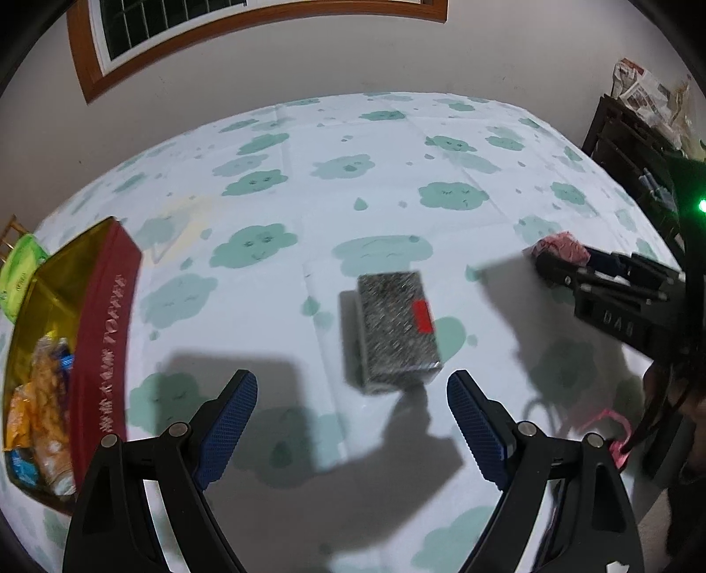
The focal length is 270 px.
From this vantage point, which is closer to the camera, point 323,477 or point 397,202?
point 323,477

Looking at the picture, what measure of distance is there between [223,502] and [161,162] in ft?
1.448

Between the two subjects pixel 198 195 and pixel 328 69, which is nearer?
pixel 198 195

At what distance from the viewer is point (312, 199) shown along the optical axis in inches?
8.68

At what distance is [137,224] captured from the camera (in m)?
0.224

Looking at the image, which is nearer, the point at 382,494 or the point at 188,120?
the point at 382,494

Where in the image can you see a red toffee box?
(103,334)

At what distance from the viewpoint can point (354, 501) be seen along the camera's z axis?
10.6cm

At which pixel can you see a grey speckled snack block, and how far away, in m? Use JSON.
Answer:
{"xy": [397, 326], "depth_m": 0.127}

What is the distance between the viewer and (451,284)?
0.562 ft

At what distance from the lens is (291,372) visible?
0.143 metres

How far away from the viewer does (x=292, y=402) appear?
0.134 metres

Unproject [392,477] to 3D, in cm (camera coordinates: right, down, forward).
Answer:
(2.0, 8.8, 11.2)

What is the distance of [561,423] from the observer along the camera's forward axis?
0.116m

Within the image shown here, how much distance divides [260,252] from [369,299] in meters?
0.099

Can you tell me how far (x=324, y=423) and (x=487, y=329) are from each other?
0.110m

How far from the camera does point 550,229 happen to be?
20.2 cm

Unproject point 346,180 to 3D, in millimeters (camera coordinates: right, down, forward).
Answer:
(-5, -109, 234)

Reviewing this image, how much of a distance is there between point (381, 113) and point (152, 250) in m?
0.354
